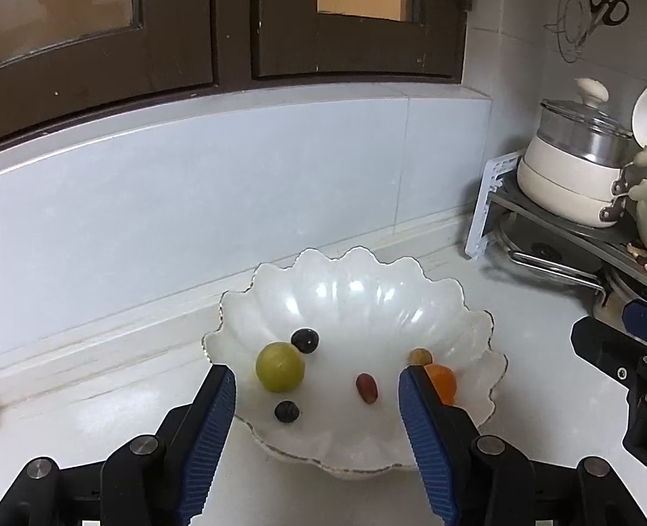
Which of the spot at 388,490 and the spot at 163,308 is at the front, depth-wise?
The spot at 388,490.
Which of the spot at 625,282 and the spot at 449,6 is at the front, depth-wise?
The spot at 625,282.
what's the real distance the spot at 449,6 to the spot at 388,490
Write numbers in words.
Sixty-three centimetres.
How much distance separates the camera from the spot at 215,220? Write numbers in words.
Thirty-eight centimetres.
